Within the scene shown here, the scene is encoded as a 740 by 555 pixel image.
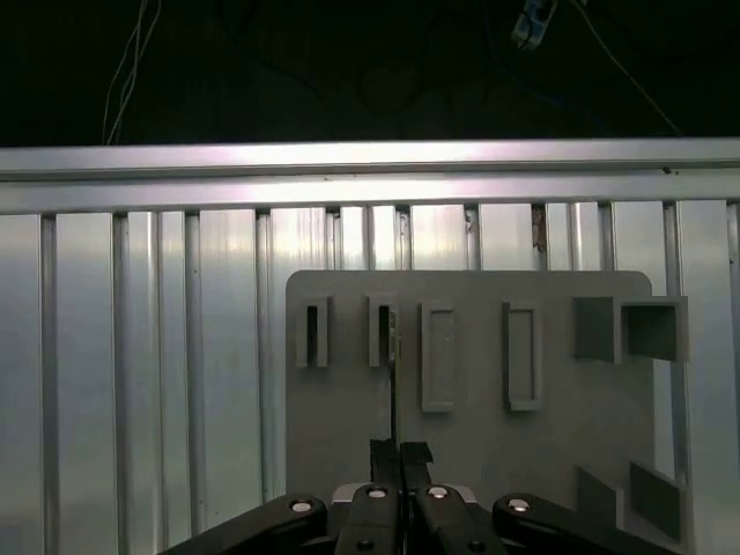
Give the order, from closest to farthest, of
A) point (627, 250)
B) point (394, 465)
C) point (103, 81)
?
1. point (394, 465)
2. point (627, 250)
3. point (103, 81)

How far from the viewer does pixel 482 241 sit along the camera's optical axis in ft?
0.866

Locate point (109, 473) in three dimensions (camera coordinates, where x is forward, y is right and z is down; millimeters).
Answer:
(251, -143, 105)

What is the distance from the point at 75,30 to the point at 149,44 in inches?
7.17

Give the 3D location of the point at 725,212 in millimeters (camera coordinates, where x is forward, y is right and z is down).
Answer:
(271, 214, -43)

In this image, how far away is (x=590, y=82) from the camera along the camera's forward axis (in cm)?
112.1

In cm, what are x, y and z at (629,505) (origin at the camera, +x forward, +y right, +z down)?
(25.2, 14.5, 12.3)

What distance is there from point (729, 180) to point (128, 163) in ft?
1.153

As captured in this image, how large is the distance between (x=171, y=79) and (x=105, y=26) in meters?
0.209

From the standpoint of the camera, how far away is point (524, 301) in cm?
24.8

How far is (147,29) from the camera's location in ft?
3.564

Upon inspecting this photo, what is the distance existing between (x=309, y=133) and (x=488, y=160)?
0.892m

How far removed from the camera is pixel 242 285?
0.847 feet

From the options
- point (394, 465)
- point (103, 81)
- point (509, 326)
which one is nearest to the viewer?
point (394, 465)

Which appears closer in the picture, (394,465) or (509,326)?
(394,465)

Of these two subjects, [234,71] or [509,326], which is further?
[234,71]

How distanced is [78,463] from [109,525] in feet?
0.127

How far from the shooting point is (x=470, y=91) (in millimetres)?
1104

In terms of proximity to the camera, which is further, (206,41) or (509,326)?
(206,41)

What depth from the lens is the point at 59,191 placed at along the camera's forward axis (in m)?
0.255

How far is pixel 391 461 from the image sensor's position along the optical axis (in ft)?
0.475

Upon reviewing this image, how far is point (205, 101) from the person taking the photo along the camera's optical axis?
42.49 inches

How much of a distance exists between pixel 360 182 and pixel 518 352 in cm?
12.9
